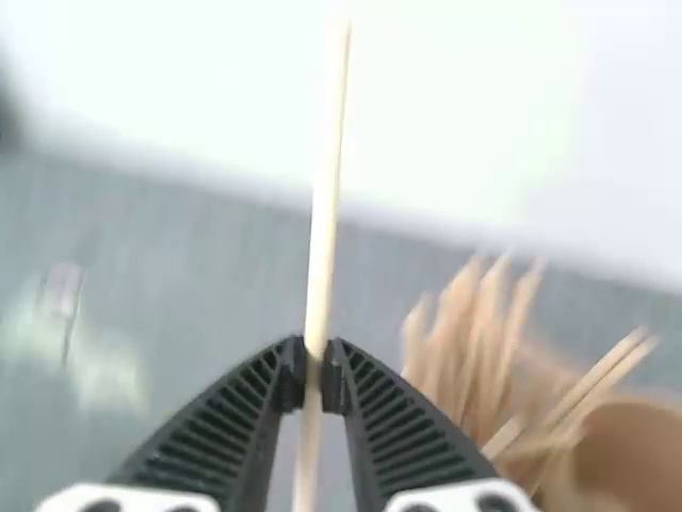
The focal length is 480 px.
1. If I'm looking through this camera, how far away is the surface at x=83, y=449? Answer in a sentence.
The surface at x=83, y=449 lies at roughly 35 centimetres from the camera.
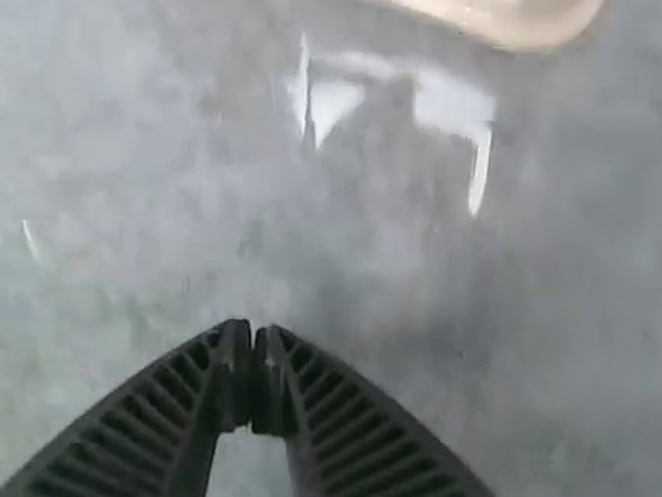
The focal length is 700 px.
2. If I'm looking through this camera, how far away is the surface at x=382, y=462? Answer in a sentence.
The surface at x=382, y=462 lies at roughly 10 centimetres from the camera.
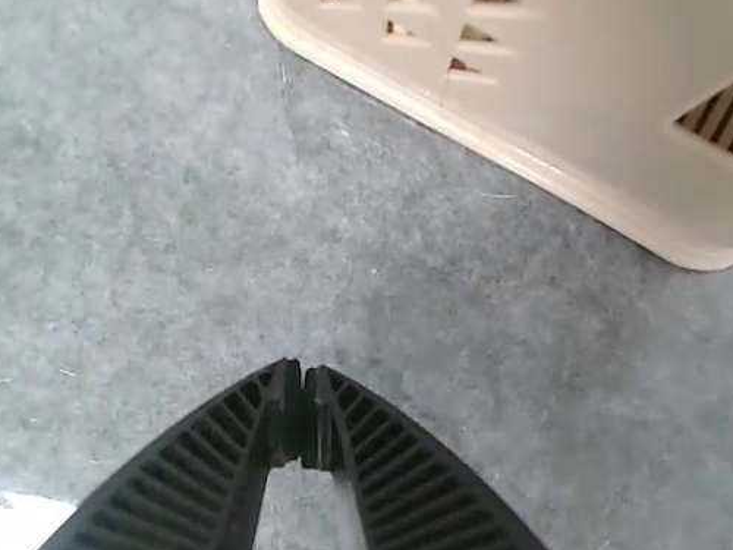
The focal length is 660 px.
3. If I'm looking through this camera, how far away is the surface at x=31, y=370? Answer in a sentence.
The surface at x=31, y=370 lies at roughly 17 centimetres from the camera.
